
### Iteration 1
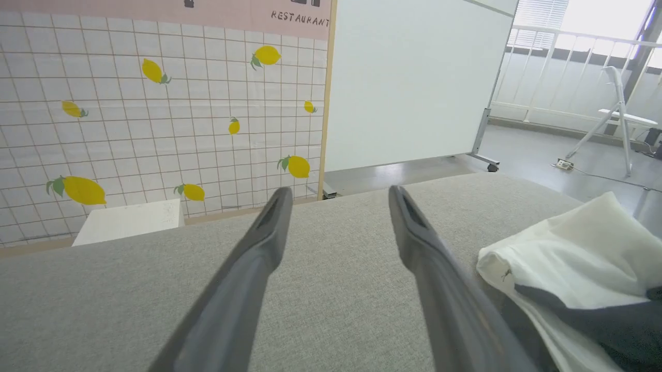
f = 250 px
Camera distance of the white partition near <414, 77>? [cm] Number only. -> 121.1

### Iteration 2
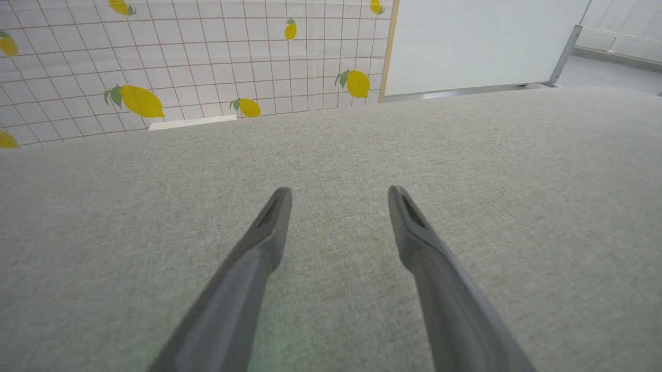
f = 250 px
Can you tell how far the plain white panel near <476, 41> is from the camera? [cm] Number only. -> 106.9
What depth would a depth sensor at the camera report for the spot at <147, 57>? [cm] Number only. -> 57.8
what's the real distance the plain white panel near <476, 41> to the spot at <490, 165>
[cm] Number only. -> 114.5
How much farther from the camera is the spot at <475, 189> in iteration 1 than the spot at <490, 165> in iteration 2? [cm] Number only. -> 27.1

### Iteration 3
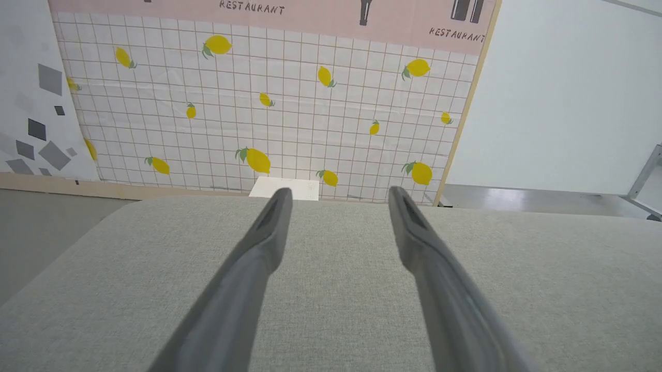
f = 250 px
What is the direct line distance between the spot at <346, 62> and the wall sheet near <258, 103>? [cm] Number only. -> 29.9
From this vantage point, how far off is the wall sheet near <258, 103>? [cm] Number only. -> 80.8
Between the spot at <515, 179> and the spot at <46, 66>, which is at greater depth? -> spot at <515, 179>
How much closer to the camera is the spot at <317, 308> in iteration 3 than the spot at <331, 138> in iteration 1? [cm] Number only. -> 90.4
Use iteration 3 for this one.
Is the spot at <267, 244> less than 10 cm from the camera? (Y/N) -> Y
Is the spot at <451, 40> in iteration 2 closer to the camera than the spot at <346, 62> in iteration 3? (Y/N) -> N
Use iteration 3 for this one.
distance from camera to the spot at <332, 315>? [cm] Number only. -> 22.0
